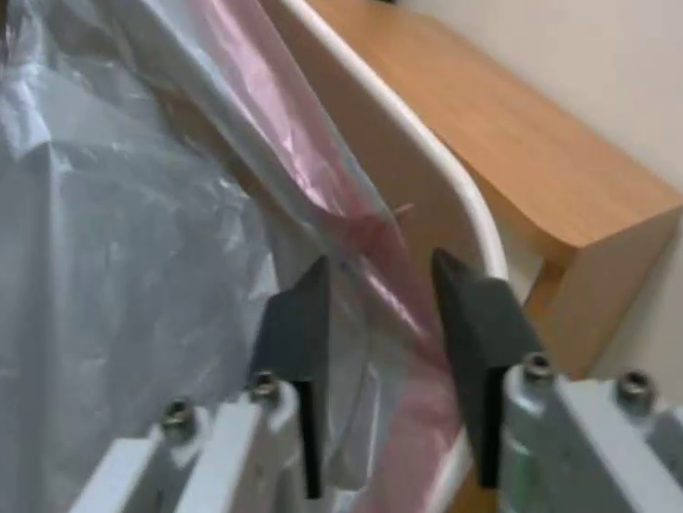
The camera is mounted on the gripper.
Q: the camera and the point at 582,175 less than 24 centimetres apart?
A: no
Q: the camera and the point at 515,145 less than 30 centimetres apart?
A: no
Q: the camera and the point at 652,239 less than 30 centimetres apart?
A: no
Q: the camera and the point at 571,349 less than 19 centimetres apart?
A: no
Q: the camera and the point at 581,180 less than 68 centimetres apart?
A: yes
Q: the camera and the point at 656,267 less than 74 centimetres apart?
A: yes
